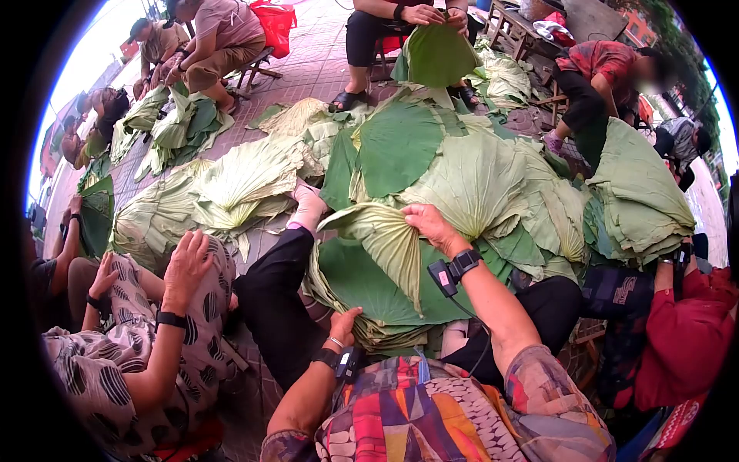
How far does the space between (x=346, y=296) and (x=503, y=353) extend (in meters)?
0.417

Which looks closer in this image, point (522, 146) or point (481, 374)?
point (481, 374)

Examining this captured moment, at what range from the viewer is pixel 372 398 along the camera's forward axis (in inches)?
10.26

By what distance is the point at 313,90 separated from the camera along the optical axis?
3.460 ft

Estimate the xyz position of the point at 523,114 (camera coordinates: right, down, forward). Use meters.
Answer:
(0.767, -0.647, 1.045)

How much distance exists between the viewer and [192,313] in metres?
0.336

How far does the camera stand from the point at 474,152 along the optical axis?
2.315 feet

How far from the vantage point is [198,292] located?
1.170ft

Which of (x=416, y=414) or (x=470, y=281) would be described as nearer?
(x=416, y=414)

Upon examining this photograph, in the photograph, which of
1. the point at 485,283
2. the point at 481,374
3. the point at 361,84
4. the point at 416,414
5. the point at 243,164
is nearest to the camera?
the point at 416,414

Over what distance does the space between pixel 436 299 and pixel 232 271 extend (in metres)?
0.567

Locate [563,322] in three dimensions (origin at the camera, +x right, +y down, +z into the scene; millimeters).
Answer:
(293, 153, 287)

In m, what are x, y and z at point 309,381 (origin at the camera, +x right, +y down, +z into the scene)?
(-0.129, 0.256, 0.323)

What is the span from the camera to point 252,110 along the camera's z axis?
0.984 metres

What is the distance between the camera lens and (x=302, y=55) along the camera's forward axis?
1206mm

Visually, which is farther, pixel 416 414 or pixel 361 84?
pixel 361 84

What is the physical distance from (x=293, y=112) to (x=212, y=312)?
92.5 centimetres

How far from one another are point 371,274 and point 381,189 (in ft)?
0.904

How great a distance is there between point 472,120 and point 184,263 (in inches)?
40.47

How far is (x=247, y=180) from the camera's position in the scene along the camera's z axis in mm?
760

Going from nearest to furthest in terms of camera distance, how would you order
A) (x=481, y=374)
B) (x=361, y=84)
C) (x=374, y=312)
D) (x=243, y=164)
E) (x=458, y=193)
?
1. (x=481, y=374)
2. (x=374, y=312)
3. (x=458, y=193)
4. (x=243, y=164)
5. (x=361, y=84)

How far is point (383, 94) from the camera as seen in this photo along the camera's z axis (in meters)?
1.026

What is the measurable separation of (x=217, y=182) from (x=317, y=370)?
84.3 cm
